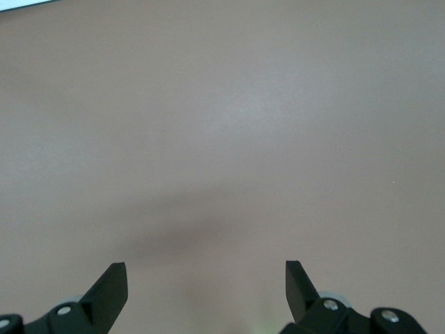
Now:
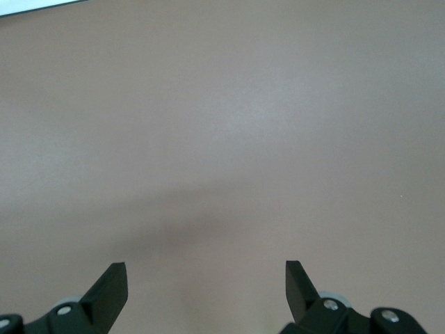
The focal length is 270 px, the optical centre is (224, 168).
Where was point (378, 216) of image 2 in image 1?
[371, 202]
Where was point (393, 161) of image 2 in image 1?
[385, 148]
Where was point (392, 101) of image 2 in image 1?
[384, 89]
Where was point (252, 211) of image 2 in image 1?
[248, 198]
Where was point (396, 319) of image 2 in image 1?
on the gripper
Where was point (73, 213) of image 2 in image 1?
[75, 202]
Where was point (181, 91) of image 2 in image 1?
[178, 82]
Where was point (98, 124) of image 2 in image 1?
[98, 115]
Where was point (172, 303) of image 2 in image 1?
[171, 288]
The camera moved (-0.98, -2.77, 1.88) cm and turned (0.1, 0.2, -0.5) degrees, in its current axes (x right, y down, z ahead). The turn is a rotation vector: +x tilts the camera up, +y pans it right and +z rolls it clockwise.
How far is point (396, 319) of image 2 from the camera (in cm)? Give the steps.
Same point in image 1: it moves with the camera, so can't triangulate
Depth ≈ 9.3 cm
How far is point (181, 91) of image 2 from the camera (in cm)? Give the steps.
Same point in image 1: (178, 82)
Lens distortion: small
With the camera's turn undone = (178, 82) rotated by (-0.1, -0.2, 0.5) degrees = (178, 82)
Disparity in y = 82 - 91 = -9 px, too small to triangulate
Depth ≈ 62.9 cm
